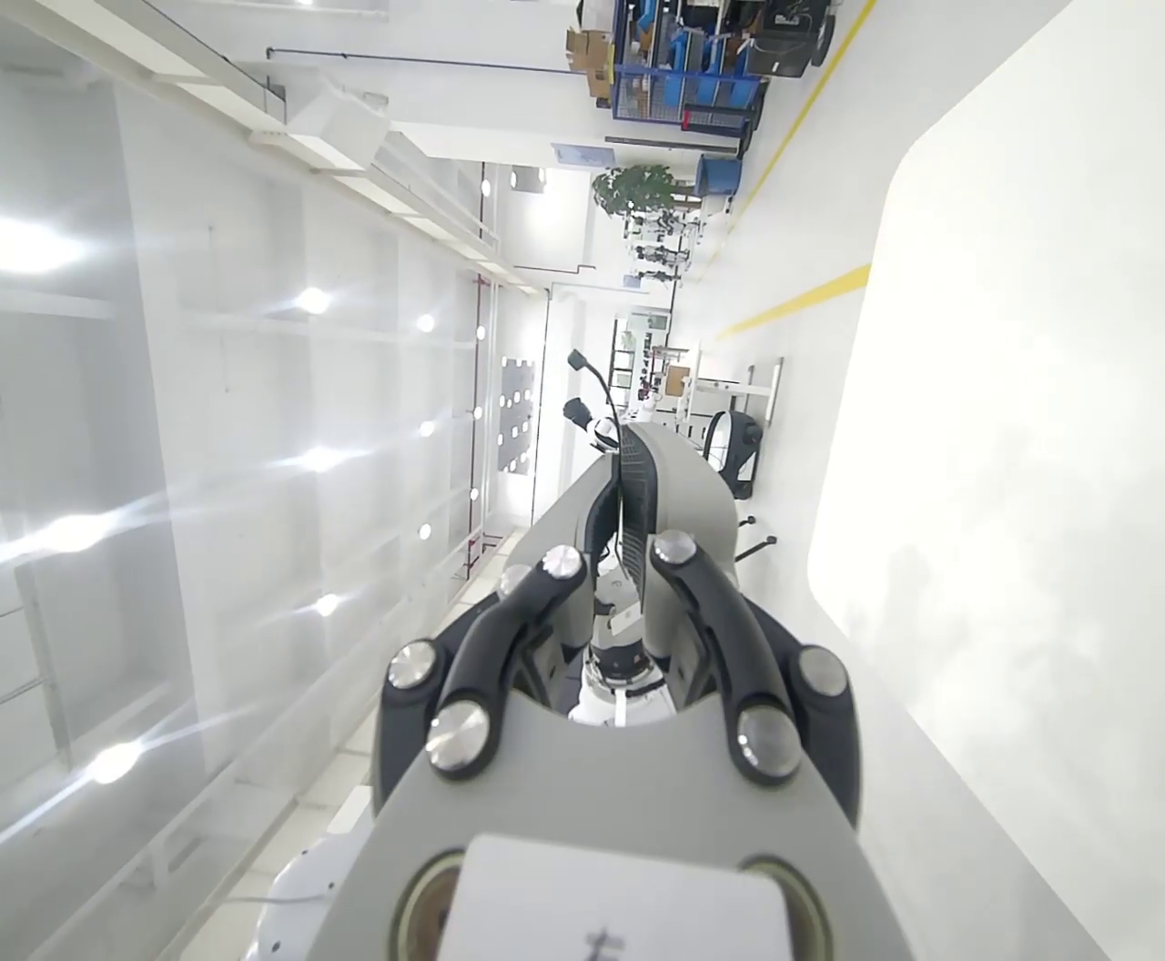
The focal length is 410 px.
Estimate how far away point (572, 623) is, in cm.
8.6
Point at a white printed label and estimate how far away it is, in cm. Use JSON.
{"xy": [528, 899], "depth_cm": 4.3}
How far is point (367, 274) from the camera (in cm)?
496.2
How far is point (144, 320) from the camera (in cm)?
306.0
